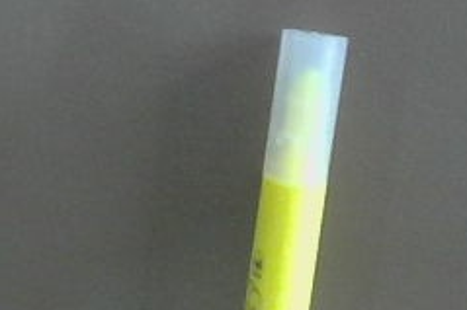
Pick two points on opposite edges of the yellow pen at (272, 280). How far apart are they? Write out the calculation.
True size ≈ 1.6 cm
Endpoints: (247, 277), (313, 286)
Apparent size = √((313 - 247)² + (286 - 277)²) = 67 px
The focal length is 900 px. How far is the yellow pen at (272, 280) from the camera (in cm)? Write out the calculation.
Distance from the camera = focal length · true size / apparent size = 900 · 1.6 / 67 = 21.5 cm
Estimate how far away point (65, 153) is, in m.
0.224
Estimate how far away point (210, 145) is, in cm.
22.4
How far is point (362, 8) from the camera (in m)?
0.221
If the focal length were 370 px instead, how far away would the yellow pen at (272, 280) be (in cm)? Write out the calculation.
Distance from the camera = focal length · true size / apparent size = 370 · 1.6 / 67 = 8.8 cm
